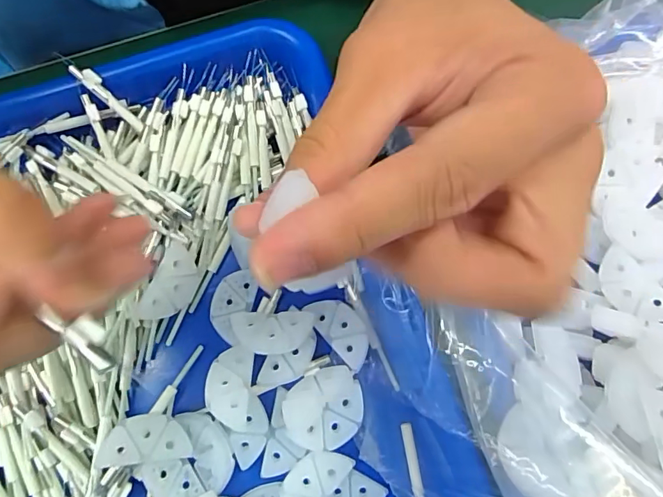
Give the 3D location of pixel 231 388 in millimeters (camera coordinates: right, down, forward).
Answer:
(-45, 63, 212)

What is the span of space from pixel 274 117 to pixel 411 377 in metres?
0.146

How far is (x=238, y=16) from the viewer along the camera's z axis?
0.283 metres

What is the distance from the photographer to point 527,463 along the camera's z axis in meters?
0.176

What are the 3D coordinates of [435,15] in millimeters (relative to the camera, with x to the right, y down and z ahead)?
(29, -65, 133)

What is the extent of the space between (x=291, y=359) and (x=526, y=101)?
156 mm

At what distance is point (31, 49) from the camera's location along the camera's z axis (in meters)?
0.249

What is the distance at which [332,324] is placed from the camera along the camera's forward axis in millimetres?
229

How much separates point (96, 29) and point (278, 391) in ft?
0.725

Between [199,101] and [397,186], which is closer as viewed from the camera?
[397,186]

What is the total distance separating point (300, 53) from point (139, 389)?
0.612 feet

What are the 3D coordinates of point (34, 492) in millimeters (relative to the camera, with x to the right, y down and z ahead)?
(-136, 112, 212)

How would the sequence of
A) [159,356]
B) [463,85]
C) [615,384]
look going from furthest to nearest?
[159,356], [615,384], [463,85]

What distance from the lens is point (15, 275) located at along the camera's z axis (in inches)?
4.22

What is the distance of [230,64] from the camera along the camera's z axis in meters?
0.246

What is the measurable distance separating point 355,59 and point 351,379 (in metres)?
0.144

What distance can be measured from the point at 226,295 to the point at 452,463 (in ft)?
0.427

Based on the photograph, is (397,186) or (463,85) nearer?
(397,186)

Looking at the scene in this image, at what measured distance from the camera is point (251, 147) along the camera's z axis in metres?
0.240

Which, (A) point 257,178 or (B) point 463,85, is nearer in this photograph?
(B) point 463,85

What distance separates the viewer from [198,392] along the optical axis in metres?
0.228

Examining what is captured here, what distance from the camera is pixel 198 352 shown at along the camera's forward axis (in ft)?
0.762

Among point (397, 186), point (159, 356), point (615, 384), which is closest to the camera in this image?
point (397, 186)
